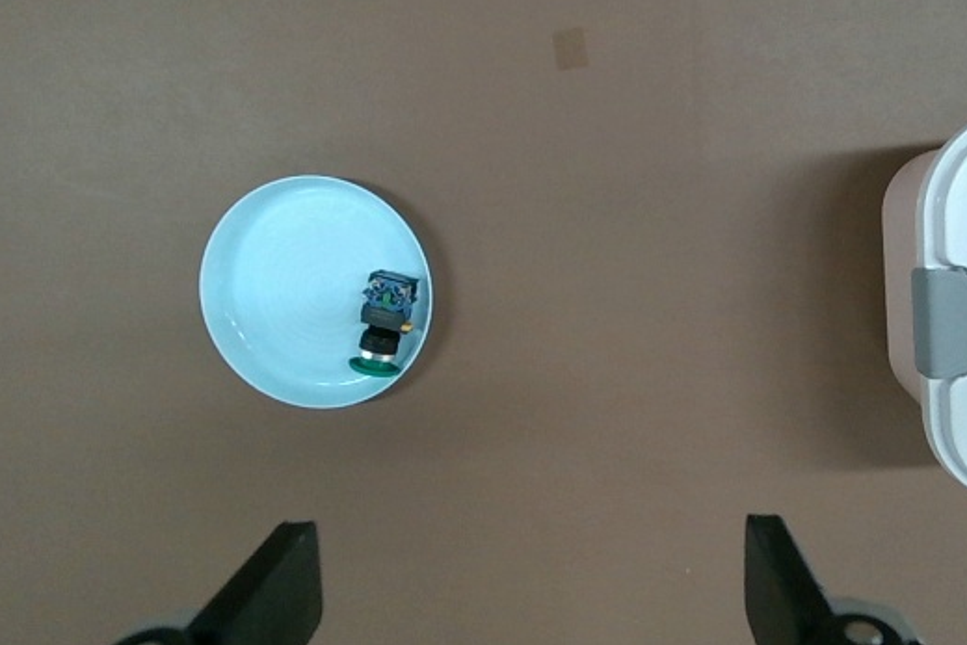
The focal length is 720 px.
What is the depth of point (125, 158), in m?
0.572
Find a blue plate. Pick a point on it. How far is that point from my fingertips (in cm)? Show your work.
Where the fingertips would meet: pixel (537, 531), depth ~ 16.4 cm
Blue plate: pixel (292, 251), depth ~ 57.4 cm
Forward = object depth - fingertip depth = 57.4 - 16.4 = 41.0 cm
Right of the fingertips ~ -22.1 cm
Down from the fingertips ~ -6.8 cm
Total distance = sqrt(forward**2 + right**2 + down**2) = sqrt(41.0**2 + (-22.1)**2 + (-6.8)**2) = 47.1 cm
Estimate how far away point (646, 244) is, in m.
0.564
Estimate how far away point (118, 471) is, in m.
0.603
